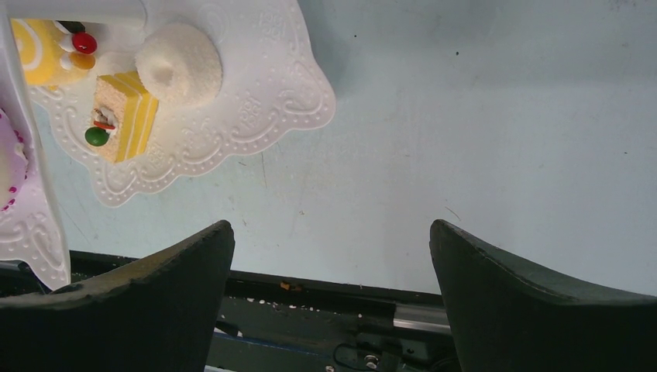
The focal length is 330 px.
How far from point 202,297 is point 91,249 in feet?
1.166

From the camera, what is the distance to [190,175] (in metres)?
0.268

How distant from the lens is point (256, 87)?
0.787 ft

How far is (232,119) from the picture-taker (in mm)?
251

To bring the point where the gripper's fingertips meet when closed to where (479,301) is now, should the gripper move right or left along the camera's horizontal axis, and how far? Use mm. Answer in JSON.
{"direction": "right", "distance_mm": 45}

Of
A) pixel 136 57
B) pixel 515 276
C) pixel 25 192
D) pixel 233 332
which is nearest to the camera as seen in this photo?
pixel 515 276

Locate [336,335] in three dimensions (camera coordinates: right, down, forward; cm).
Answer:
(0.5, 14.8, 32.9)

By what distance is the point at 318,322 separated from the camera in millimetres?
329

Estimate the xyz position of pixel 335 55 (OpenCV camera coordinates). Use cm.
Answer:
(0.2, -8.6, 21.9)

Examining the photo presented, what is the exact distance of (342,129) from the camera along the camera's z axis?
0.789 ft

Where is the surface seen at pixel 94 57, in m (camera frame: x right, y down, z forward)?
(-0.183, -0.099, 0.254)

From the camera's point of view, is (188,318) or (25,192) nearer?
(188,318)

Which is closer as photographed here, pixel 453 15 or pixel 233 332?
pixel 453 15

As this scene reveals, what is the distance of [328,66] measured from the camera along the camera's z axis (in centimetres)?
22.4

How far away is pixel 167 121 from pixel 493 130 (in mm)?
246

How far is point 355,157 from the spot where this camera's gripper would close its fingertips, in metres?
0.107

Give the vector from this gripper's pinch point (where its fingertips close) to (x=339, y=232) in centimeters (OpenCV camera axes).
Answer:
(0.8, 2.1, 13.1)

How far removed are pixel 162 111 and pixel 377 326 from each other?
0.265 metres

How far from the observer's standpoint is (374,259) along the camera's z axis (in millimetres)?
282

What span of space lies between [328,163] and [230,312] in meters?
0.214

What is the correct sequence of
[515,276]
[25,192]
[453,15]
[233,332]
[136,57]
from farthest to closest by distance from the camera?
[233,332] → [136,57] → [453,15] → [25,192] → [515,276]

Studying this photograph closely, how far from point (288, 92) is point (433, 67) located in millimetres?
97

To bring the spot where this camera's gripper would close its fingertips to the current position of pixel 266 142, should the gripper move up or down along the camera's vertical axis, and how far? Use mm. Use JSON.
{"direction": "up", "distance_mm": 50}

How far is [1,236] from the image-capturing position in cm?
15.3

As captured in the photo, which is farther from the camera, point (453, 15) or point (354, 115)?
point (354, 115)

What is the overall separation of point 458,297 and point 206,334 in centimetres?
9.0

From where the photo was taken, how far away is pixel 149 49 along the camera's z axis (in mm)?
217
